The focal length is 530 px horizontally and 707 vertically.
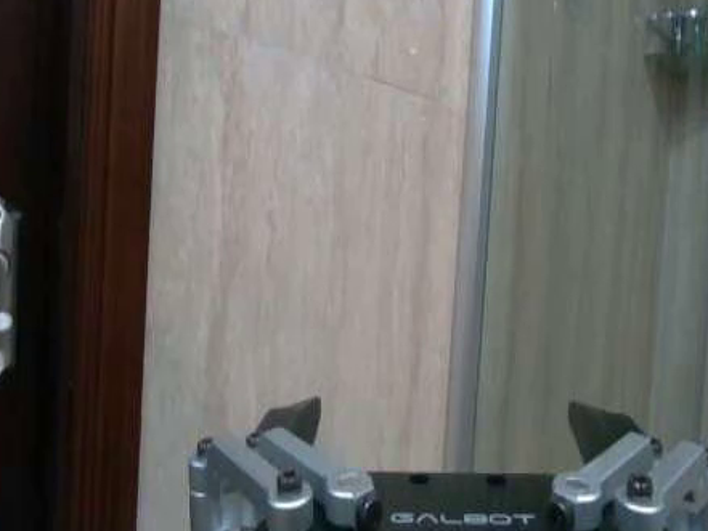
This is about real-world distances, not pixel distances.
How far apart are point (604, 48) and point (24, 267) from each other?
29.19 inches

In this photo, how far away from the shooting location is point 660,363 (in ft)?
2.021

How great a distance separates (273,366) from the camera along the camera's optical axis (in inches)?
26.79

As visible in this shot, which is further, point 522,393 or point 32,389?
point 522,393

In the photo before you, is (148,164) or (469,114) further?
(469,114)

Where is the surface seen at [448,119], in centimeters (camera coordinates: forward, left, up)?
(82.7, -15.2, 17.6)

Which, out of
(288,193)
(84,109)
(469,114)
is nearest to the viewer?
(84,109)

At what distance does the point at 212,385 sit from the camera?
0.639m

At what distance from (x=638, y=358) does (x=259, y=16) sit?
0.570 m

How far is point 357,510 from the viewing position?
12.9 cm

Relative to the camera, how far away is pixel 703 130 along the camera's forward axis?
0.584 metres

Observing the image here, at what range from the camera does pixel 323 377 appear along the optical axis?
28.55 inches

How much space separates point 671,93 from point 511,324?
0.332 meters

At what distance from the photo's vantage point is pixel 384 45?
2.444 ft

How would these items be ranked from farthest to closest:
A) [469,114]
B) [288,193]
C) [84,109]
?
[469,114] > [288,193] > [84,109]

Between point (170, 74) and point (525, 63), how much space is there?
52.1 cm

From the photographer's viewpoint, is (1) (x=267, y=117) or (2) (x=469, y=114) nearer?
(1) (x=267, y=117)

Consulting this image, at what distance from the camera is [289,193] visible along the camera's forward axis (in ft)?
2.217

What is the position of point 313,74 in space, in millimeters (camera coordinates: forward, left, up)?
(684, 50, 185)

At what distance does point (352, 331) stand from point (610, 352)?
1.164 feet

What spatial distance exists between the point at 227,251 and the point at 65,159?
173 millimetres

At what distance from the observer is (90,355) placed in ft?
1.798

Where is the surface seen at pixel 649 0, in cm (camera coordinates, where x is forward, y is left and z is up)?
(64.5, -39.0, 26.3)
